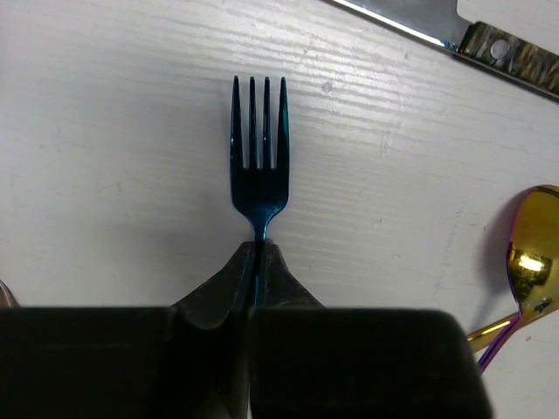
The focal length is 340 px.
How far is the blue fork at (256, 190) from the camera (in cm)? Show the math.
True size: about 2.2 cm
Edge pixels: (231, 190), (287, 190)
Size in the image = 287 - 231 = 56 px
Distance = focal length * true size / size in the image = 340 * 2.2 / 56 = 13.4 cm
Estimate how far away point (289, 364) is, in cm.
3.1
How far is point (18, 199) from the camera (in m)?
0.139
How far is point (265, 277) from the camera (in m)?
0.102
